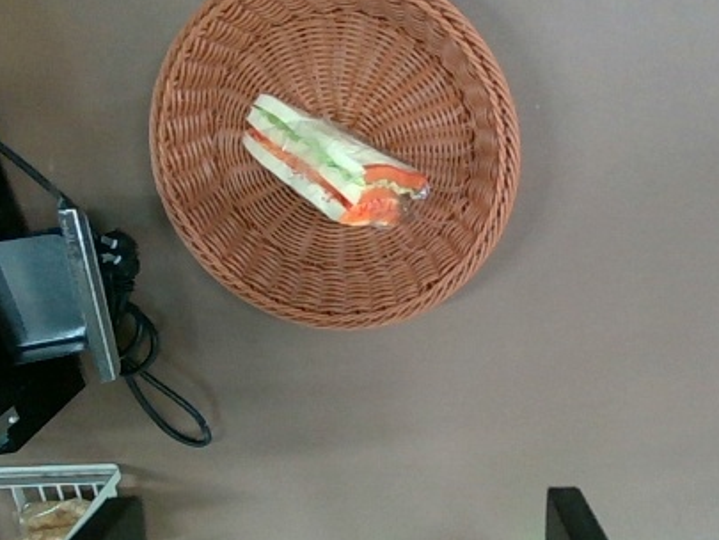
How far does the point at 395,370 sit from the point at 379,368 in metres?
0.015

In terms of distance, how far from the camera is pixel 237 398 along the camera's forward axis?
0.704 m

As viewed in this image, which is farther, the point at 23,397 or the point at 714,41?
the point at 23,397

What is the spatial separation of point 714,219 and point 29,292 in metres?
0.596

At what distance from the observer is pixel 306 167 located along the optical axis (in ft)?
1.666

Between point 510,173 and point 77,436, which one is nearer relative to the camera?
point 510,173

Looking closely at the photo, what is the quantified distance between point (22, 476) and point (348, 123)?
51.5cm

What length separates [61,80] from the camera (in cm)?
61.8

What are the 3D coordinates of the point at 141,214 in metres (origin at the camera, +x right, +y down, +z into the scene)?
(-0.195, -0.051, 0.650)

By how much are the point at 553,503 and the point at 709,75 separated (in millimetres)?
501

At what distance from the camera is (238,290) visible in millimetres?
601

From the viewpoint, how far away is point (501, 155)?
53.5 centimetres

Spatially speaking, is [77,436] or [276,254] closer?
[276,254]

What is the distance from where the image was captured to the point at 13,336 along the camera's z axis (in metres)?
0.633

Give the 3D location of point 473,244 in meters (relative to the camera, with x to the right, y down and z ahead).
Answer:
(0.094, -0.021, 0.564)

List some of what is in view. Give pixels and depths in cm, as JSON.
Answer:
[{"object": "round reddish-brown wicker basket", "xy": [405, 43], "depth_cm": 55.2}, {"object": "sandwich", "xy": [334, 164], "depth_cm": 49.1}]

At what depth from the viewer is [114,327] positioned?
0.664 m

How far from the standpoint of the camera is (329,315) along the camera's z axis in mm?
604
